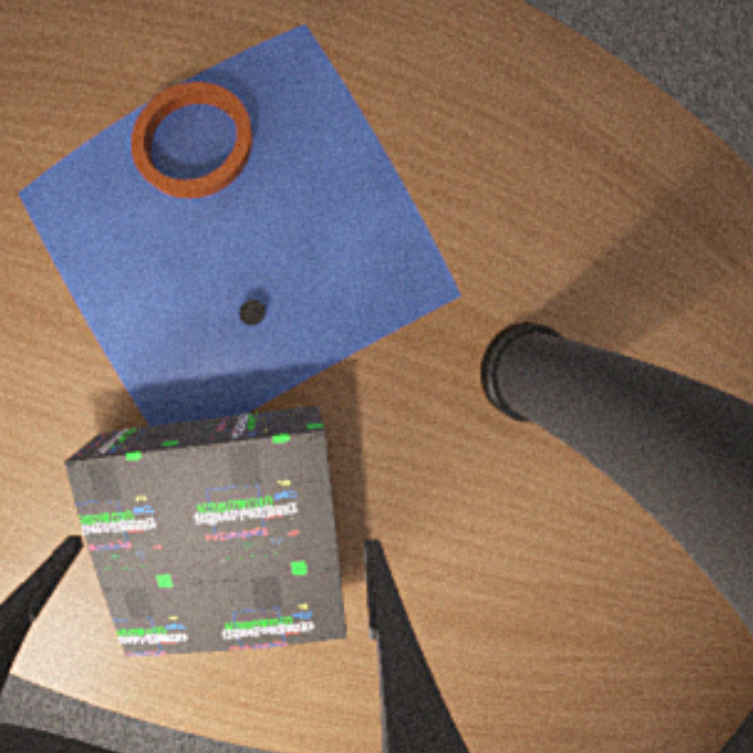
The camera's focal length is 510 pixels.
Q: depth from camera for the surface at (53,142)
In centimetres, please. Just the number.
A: 34.7
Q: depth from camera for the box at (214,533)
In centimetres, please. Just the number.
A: 37.3
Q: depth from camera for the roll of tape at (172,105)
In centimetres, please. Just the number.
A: 34.0
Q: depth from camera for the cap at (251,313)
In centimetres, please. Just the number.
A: 39.4
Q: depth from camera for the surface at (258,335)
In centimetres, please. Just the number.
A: 41.6
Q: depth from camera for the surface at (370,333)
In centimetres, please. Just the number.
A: 42.4
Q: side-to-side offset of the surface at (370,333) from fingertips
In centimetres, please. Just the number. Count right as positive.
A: +6.2
